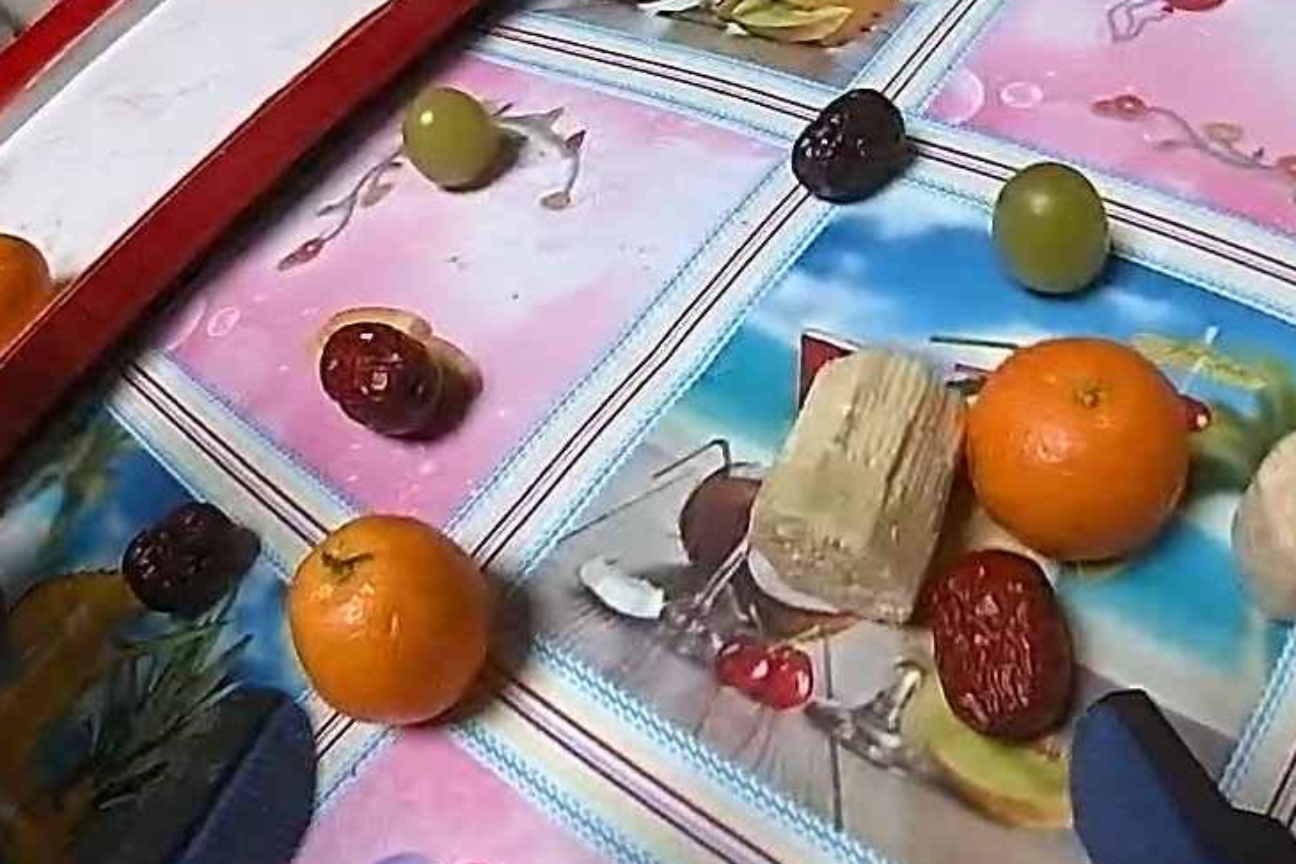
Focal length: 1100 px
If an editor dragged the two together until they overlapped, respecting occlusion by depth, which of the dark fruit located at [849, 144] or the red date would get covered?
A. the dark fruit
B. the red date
A
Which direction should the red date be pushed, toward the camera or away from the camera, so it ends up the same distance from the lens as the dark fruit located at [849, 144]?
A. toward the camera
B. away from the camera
B
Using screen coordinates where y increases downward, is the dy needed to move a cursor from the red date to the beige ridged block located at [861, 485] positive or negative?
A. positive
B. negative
B
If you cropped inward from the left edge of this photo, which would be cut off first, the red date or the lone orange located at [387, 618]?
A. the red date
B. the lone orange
B
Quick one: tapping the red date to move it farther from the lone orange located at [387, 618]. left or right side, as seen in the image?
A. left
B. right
A
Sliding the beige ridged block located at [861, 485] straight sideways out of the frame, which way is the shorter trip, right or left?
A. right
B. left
A
